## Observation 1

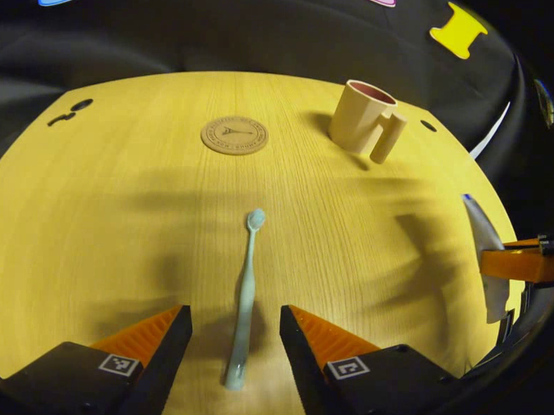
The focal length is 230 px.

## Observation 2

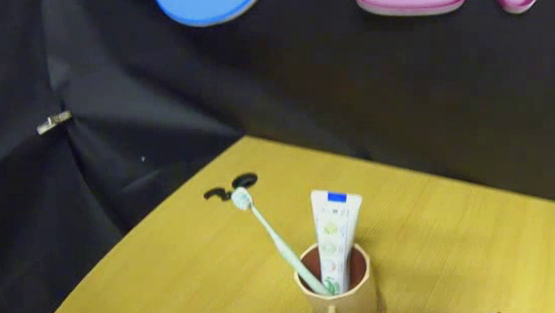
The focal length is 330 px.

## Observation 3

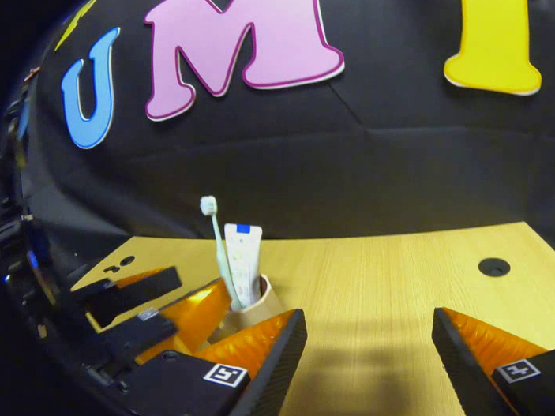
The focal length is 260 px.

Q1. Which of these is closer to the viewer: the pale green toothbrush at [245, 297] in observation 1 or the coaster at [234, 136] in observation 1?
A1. The pale green toothbrush is closer.

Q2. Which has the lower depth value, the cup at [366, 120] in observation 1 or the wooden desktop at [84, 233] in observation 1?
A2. That's the wooden desktop.

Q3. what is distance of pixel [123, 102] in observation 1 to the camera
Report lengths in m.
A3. Around 0.297 meters.

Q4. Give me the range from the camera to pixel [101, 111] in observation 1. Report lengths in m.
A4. The depth is 0.273 meters.

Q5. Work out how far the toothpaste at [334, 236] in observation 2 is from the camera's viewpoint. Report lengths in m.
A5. Maybe 0.289 meters.

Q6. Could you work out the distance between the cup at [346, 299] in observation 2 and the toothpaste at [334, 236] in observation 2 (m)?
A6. Close to 0.068 meters.

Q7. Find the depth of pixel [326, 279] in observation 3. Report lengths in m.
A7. I'd estimate 0.387 meters.

